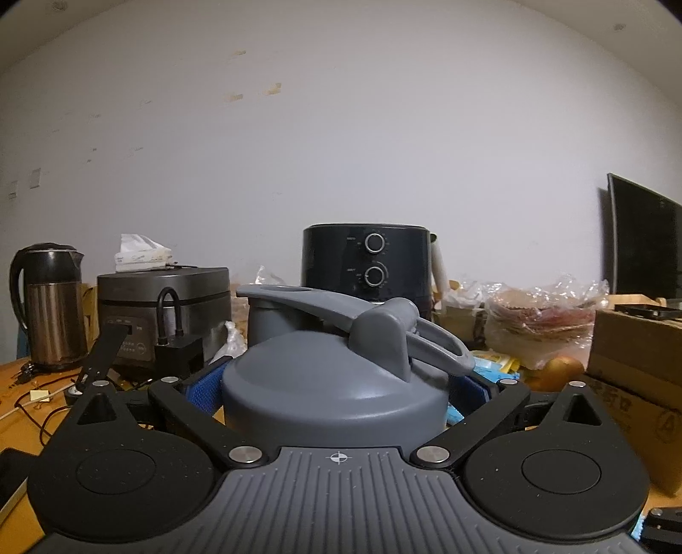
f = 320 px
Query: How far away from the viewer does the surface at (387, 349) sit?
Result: Around 9.6 centimetres
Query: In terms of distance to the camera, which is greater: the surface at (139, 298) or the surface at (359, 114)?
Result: The surface at (359, 114)
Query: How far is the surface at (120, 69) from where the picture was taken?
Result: Around 88.0 centimetres
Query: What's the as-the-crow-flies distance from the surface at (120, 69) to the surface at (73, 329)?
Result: Around 117.4 centimetres
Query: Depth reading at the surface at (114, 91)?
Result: Around 89.0 centimetres
